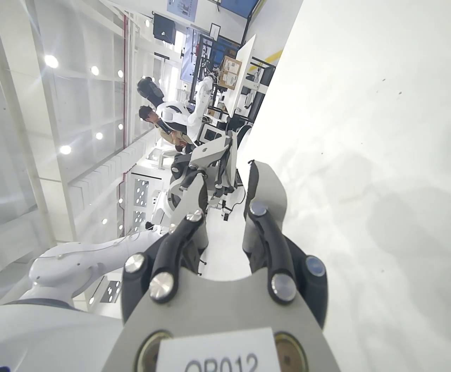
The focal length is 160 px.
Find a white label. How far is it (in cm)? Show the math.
Location: (241, 350)
Edges: (159, 349), (276, 349)
Size in the image = 276 − 159 = 117 px
Physical size ≈ 3.2 cm
Depth = focal length × physical size / size in the image = 160 × 3.2 / 117 = 4.4 cm
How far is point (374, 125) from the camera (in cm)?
15.9
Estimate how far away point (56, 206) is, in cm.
312.9
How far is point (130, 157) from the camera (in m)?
4.756
